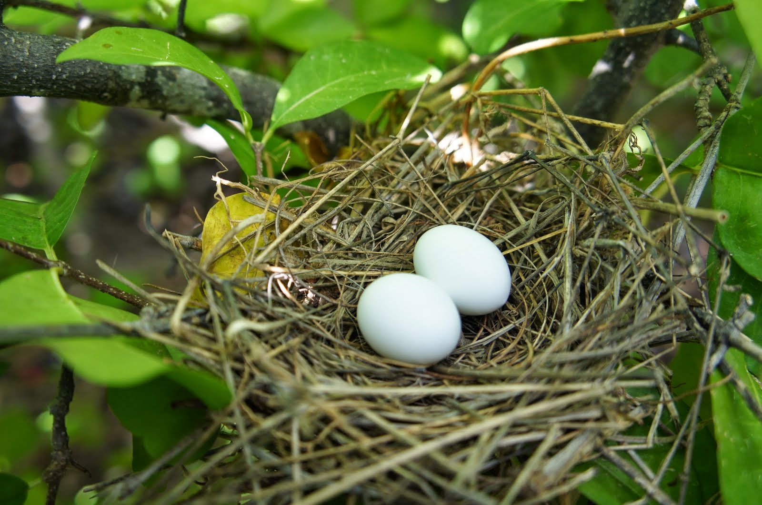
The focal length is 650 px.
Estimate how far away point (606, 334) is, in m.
0.174
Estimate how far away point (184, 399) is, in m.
0.168
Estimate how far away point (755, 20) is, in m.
0.149
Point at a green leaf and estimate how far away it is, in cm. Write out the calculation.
Pixel: (153, 55)
Edge pixels: (80, 40), (237, 87)
Size in pixels = sqrt((237 - 80)^2 + (87 - 40)^2) = 164 px
Physical size: about 4.4 cm
Distance = focal length * physical size / size in pixels = 650 * 4.4 / 164 = 17.4 cm
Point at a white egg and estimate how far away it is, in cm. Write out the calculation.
Pixel: (408, 319)
Edge pixels: (360, 296), (457, 342)
Size in pixels = sqrt((457 - 360)^2 + (342 - 296)^2) = 107 px
Physical size: about 3.0 cm
Distance = focal length * physical size / size in pixels = 650 * 3.0 / 107 = 18.2 cm
